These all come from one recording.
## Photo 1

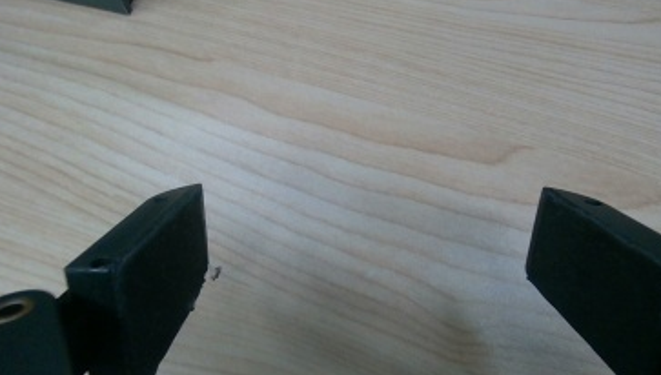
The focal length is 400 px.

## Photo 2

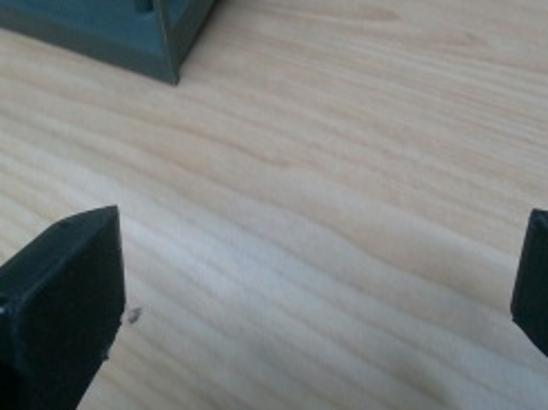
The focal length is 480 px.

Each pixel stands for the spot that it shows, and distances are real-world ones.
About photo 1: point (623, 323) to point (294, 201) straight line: 98 mm
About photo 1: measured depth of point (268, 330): 119 mm
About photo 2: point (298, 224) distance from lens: 146 mm
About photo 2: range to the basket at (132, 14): 180 mm
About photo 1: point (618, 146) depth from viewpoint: 152 mm
